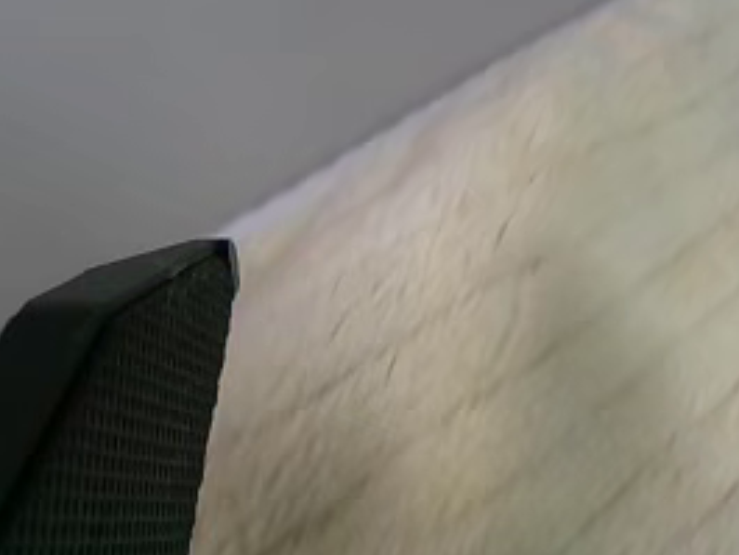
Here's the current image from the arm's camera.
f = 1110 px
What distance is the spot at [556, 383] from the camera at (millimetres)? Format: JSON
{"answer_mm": 182}
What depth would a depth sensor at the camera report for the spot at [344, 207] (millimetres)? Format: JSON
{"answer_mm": 204}
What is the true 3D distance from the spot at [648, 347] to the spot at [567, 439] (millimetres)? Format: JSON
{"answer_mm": 24}
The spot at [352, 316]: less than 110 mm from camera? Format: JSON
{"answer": false}
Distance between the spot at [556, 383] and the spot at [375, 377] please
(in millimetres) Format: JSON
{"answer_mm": 30}
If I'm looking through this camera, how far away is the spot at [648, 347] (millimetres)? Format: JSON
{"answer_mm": 188}
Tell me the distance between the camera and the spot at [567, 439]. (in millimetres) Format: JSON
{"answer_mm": 177}
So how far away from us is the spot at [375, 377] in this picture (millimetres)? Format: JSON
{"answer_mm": 179}
